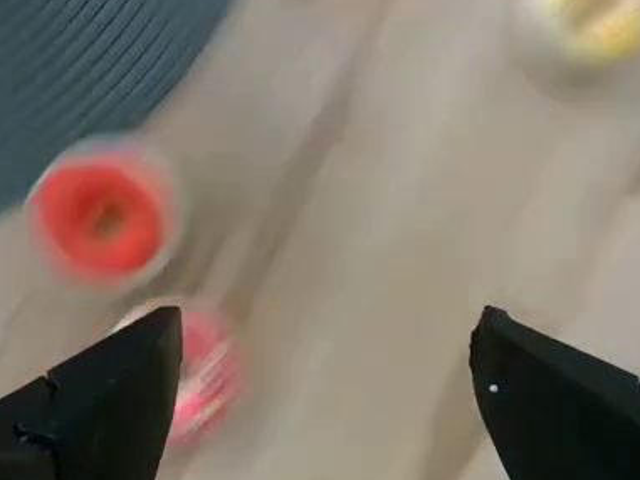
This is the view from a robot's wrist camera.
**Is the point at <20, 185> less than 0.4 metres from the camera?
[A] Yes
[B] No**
[A] Yes

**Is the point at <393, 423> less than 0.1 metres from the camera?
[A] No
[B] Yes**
[A] No

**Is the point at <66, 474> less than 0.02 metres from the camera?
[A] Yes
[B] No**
[B] No

